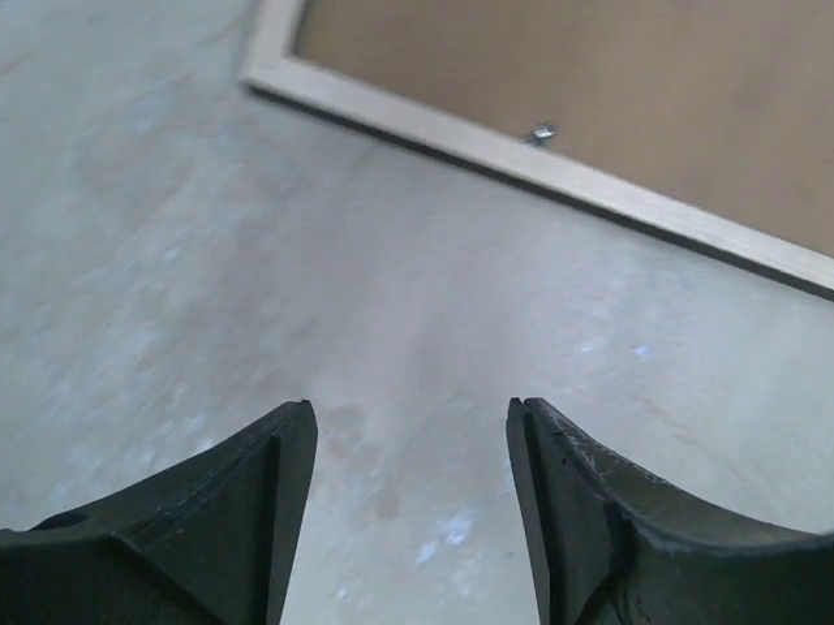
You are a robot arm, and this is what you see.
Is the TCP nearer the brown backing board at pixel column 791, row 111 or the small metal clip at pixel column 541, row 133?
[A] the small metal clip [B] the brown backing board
A
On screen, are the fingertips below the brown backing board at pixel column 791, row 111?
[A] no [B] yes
B
